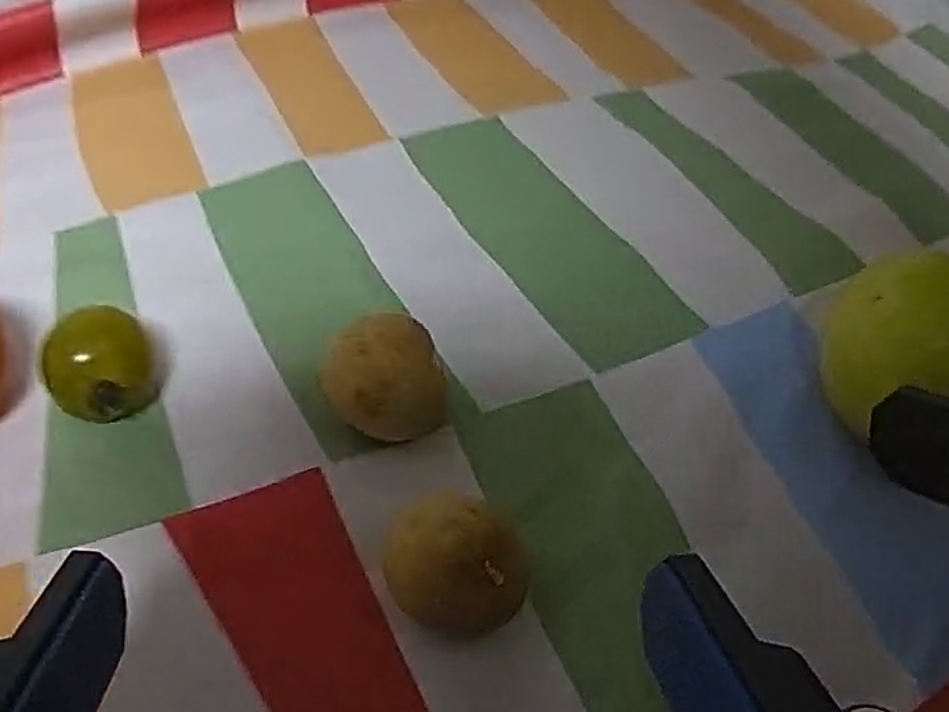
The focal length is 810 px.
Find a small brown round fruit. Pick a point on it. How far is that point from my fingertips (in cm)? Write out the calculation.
Where the fingertips would meet: pixel (381, 561), depth ~ 13.1 cm
Small brown round fruit: pixel (454, 558), depth ~ 14.0 cm
Forward = object depth - fingertip depth = 14.0 - 13.1 = 0.9 cm
Right of the fingertips ~ 1.3 cm
Down from the fingertips ~ 0.2 cm
Straight-line distance = sqrt(forward**2 + right**2 + down**2) = sqrt(0.9**2 + 1.3**2 + 0.2**2) = 1.6 cm
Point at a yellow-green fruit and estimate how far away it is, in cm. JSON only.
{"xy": [916, 319], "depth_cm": 15.2}
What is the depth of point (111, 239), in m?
0.238
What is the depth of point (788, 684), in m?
0.076
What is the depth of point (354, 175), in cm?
25.6
